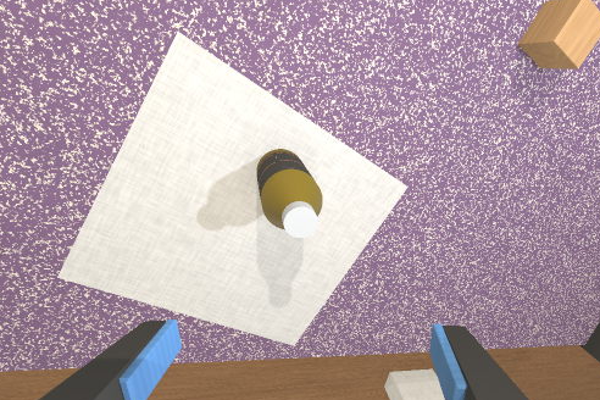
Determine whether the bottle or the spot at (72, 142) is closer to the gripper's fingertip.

The bottle.

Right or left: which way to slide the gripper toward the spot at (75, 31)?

Left.

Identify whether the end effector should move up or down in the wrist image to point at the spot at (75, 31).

Up.

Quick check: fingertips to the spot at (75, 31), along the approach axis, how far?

About 27.8 centimetres.

